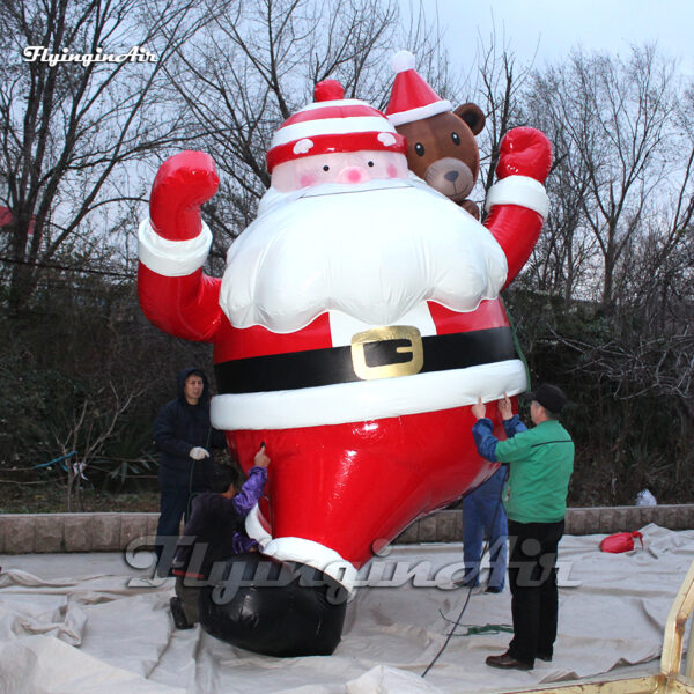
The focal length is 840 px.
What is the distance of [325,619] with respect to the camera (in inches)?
129

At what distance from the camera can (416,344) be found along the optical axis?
336 cm

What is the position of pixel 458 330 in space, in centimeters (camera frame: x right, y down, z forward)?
(46, -7, 346)

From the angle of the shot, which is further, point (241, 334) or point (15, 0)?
point (15, 0)

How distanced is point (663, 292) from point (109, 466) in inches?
229

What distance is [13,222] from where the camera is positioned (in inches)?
392

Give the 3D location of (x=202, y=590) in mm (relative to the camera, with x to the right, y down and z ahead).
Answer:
(-564, 953, 3293)

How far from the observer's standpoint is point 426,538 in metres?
6.36

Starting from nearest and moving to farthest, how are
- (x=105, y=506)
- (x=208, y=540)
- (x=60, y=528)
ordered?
(x=208, y=540) → (x=60, y=528) → (x=105, y=506)

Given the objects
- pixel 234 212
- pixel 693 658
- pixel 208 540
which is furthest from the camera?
pixel 234 212

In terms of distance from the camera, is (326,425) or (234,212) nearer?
(326,425)

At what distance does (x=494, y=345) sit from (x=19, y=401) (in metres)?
5.66

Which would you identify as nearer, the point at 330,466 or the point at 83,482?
the point at 330,466

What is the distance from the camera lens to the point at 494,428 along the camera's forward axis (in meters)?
3.63

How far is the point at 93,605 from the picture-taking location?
14.0 feet

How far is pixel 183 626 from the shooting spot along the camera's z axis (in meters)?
3.90

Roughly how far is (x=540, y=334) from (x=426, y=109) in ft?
15.4

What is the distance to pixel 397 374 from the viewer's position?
3326 mm

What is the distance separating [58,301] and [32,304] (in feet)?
1.23

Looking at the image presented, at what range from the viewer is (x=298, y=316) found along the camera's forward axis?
3.34 m

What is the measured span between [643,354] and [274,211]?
4.91 metres

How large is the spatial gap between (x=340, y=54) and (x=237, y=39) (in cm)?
121

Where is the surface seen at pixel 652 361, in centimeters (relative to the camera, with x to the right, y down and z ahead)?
(298, 14, 819)
